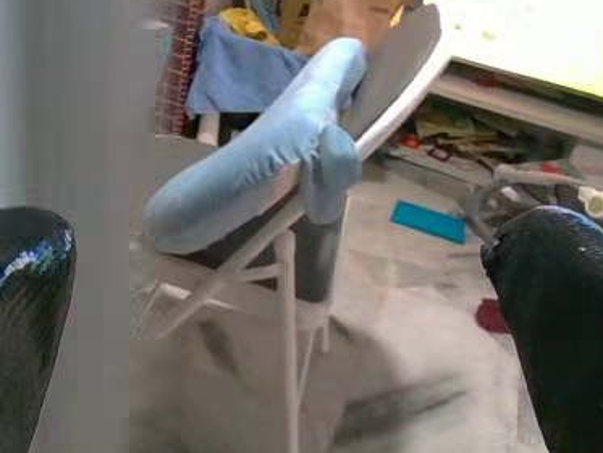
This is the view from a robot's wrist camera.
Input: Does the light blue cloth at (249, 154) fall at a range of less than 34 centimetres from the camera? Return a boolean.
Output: false
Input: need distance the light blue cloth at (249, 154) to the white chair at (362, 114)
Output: 15.1 centimetres
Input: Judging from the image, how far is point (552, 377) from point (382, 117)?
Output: 64.3 centimetres
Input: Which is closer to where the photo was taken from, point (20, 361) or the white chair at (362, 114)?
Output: point (20, 361)
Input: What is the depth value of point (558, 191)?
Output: 174.3 centimetres
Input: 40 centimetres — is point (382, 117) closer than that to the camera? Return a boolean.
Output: false
